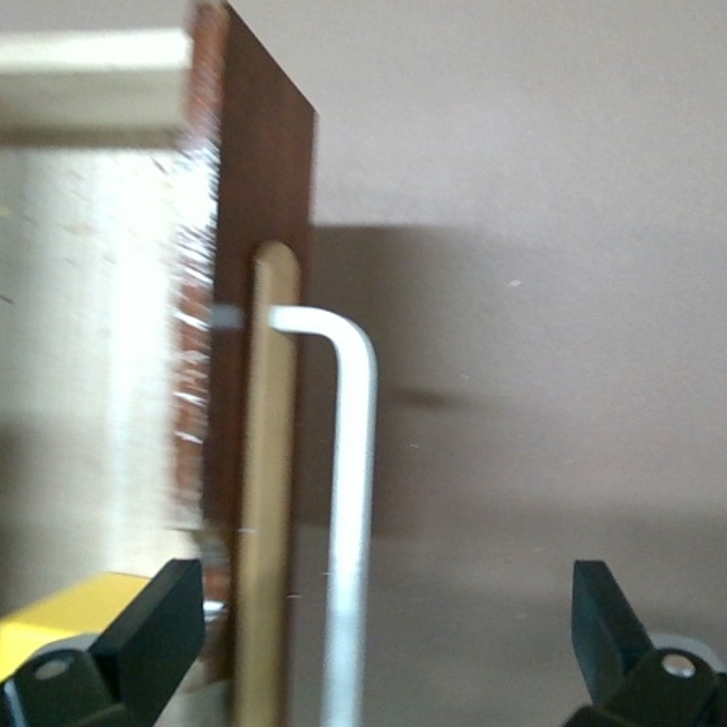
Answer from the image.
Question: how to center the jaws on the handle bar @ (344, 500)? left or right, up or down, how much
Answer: Left 0.016 m; up 0.011 m

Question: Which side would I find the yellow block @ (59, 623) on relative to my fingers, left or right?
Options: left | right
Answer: left

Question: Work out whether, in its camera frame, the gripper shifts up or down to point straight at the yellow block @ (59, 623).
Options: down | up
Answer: down

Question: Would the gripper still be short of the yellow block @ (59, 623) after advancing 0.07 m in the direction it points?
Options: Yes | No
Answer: No

